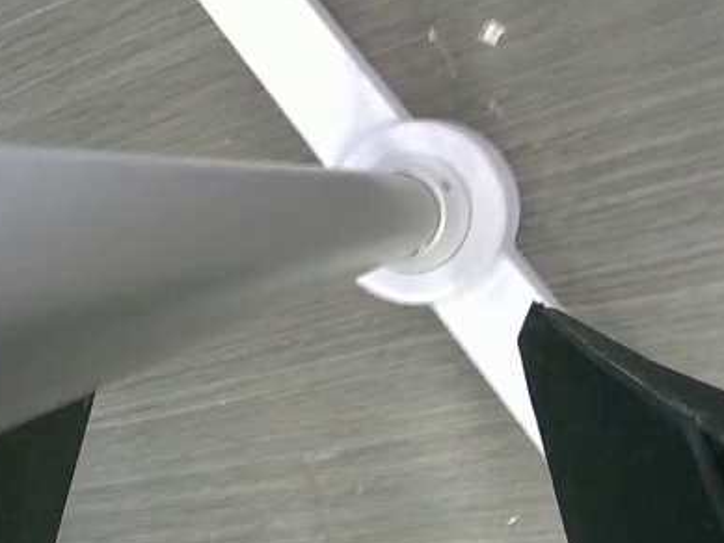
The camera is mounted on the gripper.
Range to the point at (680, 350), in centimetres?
22.9cm
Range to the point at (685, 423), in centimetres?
8.9cm
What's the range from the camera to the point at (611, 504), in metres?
0.109m
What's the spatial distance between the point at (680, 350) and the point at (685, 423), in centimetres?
15.2cm
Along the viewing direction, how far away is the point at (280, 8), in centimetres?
24.1cm
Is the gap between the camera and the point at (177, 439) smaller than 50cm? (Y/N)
Y
